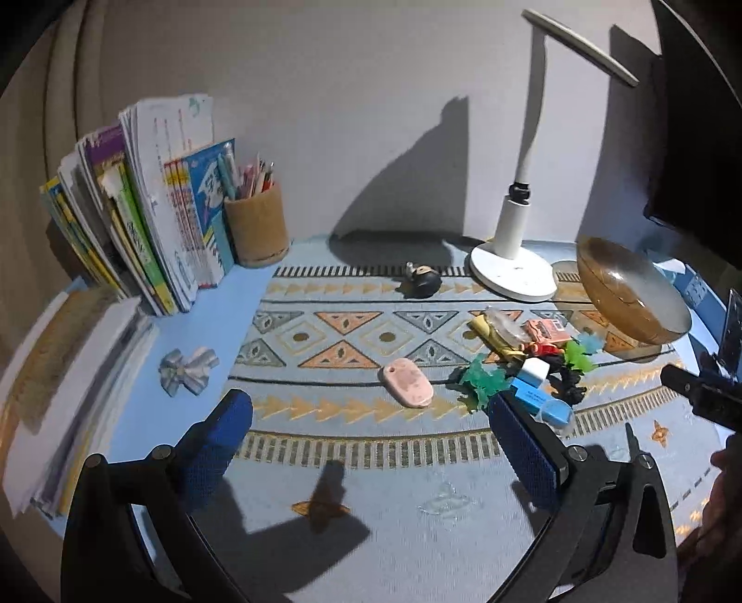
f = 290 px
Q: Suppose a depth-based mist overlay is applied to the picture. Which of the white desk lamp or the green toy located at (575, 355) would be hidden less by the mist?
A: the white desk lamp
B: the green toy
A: B: the green toy
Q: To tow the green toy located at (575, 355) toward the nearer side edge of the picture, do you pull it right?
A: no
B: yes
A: B: yes
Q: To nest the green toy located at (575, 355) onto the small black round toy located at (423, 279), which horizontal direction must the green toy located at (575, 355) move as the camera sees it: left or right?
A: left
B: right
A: A: left
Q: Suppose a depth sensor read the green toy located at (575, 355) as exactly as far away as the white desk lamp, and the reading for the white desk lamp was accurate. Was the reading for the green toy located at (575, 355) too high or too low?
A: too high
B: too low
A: A: too high
